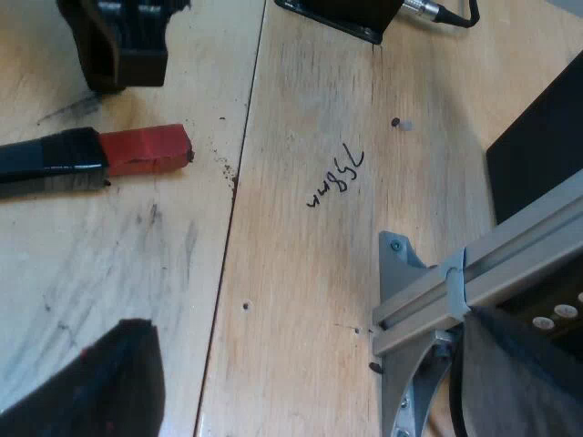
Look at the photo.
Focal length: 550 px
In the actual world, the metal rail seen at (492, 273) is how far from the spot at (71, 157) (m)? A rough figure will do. 0.21 m
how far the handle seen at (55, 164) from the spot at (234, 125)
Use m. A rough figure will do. 0.12 m
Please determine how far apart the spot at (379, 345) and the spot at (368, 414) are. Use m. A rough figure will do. 0.04 m
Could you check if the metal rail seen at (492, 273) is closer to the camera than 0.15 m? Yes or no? no
